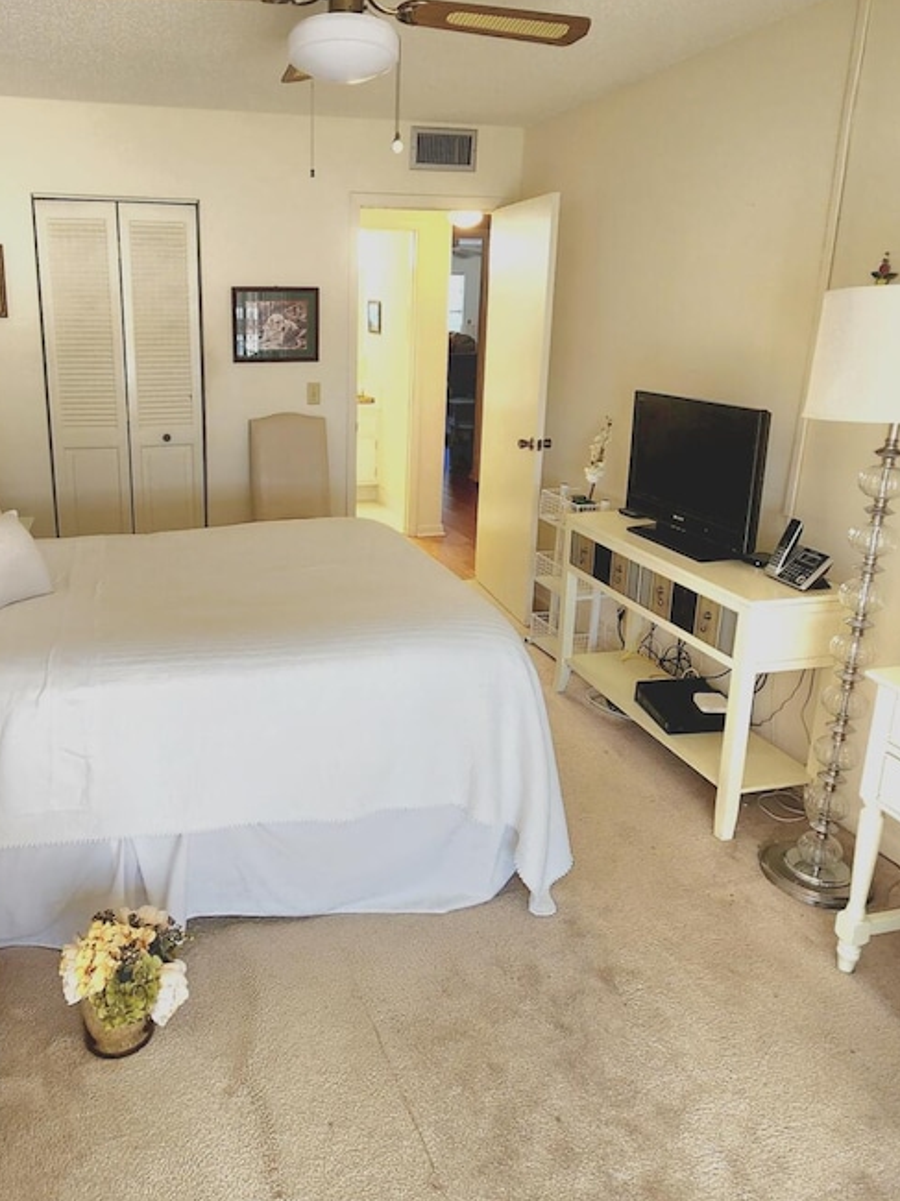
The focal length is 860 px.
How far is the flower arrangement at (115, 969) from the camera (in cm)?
176.5
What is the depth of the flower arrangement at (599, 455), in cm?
364.8
